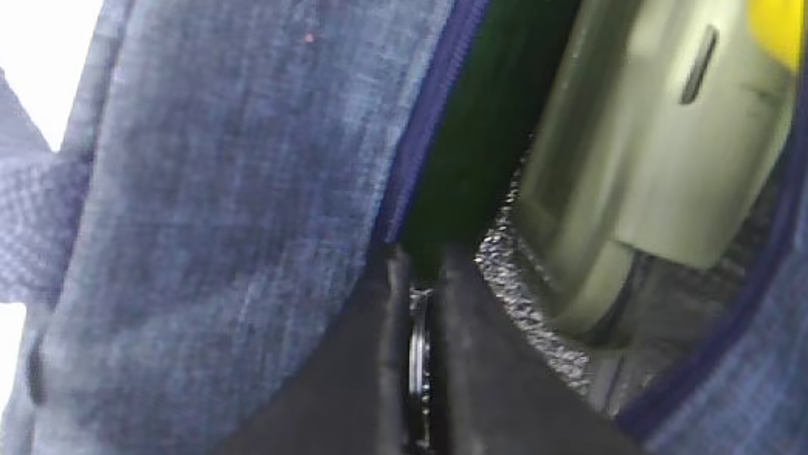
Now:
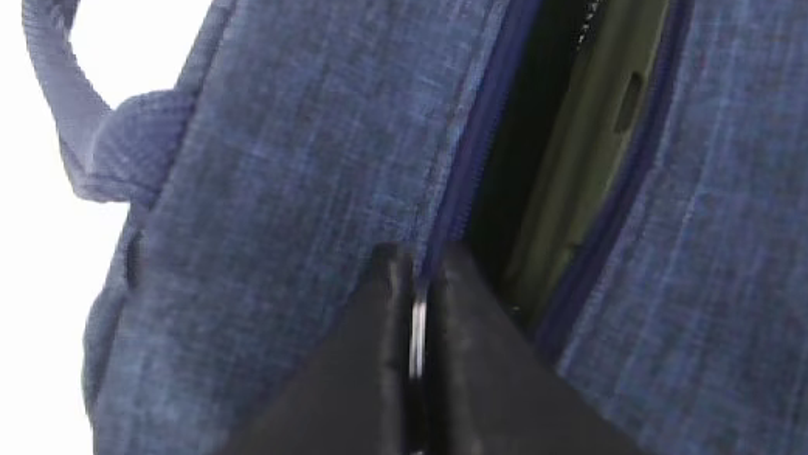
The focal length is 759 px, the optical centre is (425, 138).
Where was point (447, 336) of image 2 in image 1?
on the gripper
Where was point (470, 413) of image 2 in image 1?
on the gripper
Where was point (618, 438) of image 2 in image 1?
on the gripper
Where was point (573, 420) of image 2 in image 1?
on the gripper
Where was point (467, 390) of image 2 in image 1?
on the gripper
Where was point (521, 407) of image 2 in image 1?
on the gripper
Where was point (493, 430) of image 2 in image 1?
on the gripper
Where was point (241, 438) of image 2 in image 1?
on the gripper
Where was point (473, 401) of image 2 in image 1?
on the gripper
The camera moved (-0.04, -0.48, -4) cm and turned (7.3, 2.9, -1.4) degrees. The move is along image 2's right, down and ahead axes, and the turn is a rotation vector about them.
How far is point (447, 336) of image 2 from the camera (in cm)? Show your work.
In image 1: it moves with the camera, so can't triangulate
Estimated depth ~ 9.0 cm
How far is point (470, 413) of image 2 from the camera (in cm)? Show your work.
In image 1: it moves with the camera, so can't triangulate
Estimated depth ~ 7.4 cm
